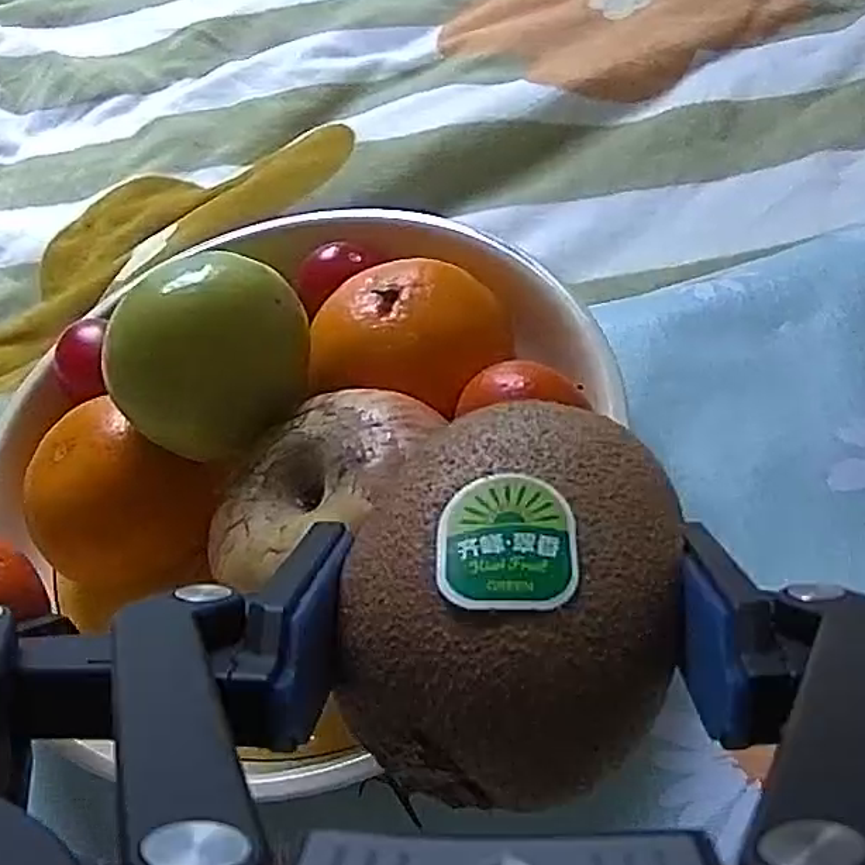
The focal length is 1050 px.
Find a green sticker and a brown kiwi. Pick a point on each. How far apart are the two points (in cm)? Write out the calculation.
Green sticker: pixel (505, 533), depth ≈ 12.0 cm
Brown kiwi: pixel (489, 710), depth ≈ 11.2 cm
Gap in the image plane ≈ 1.9 cm
Depth gap = 12.0 - 11.2 = 0.8 cm
Distance = √(gap in the image plane² + depth gap²) = √(1.9² + 0.8²) = 2.1 cm
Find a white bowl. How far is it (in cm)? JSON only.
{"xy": [505, 272], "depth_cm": 32.5}
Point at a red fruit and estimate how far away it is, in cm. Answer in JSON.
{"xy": [75, 361], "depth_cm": 31.8}
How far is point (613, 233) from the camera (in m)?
0.65
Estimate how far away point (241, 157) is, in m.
0.77
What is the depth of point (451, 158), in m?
0.69
